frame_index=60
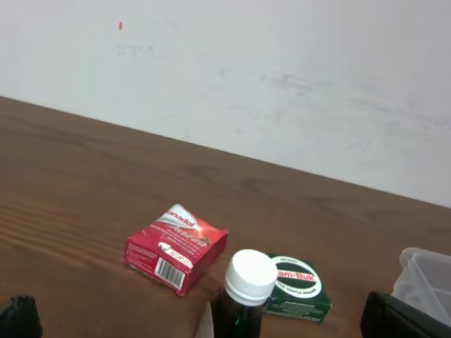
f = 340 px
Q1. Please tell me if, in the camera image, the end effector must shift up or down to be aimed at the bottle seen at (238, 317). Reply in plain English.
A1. Down in the wrist-cam view.

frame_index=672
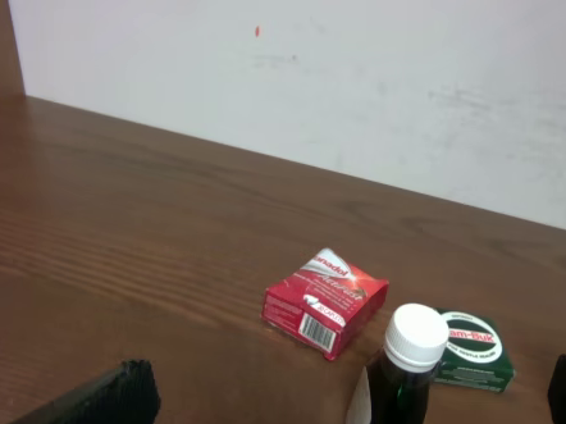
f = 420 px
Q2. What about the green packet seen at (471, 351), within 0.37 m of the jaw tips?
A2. yes

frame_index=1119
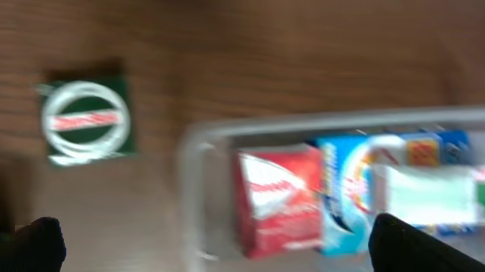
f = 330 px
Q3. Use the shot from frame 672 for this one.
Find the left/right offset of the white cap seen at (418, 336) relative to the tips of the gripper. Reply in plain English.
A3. 0.036 m to the right to line up with the white cap seen at (418, 336).

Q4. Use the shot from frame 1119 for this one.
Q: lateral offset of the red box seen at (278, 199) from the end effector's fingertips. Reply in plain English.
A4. Maybe 0.053 m to the right.

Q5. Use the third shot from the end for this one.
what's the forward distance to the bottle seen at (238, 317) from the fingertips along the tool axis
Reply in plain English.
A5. Close to 0.082 m.

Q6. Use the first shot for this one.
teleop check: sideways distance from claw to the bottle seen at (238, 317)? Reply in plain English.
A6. Around 0.028 m to the right.

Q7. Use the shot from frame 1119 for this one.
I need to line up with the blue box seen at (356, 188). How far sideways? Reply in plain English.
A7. Something like 0.127 m to the right.

